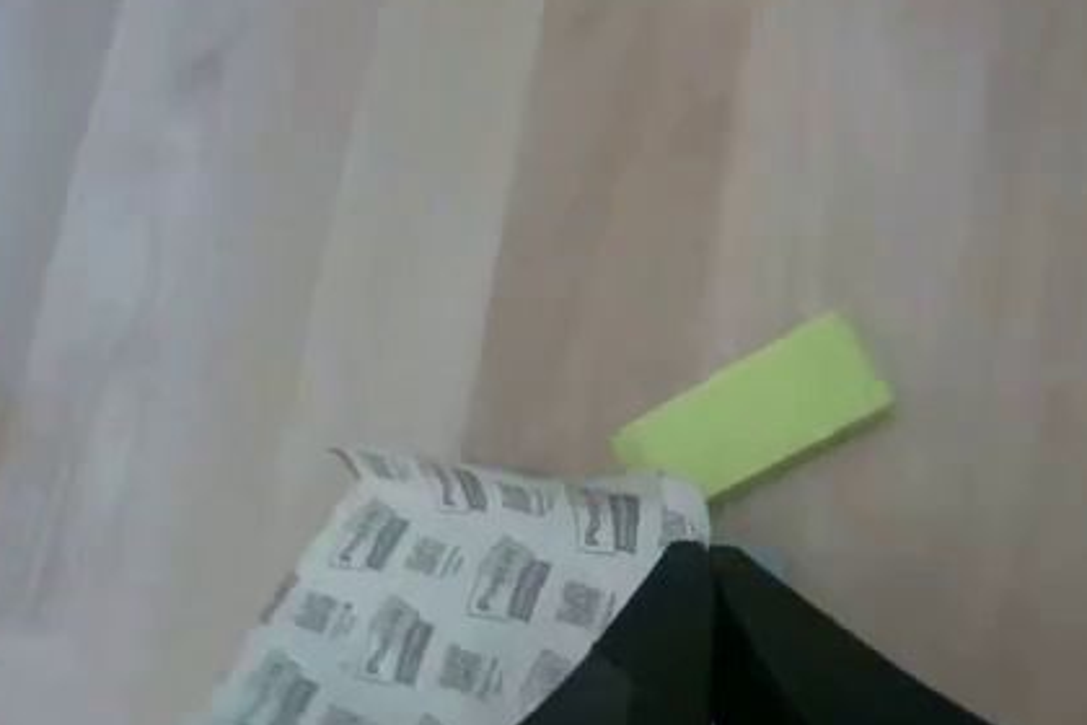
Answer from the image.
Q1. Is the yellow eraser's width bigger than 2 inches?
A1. No.

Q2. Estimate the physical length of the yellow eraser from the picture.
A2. 1.6 inches.

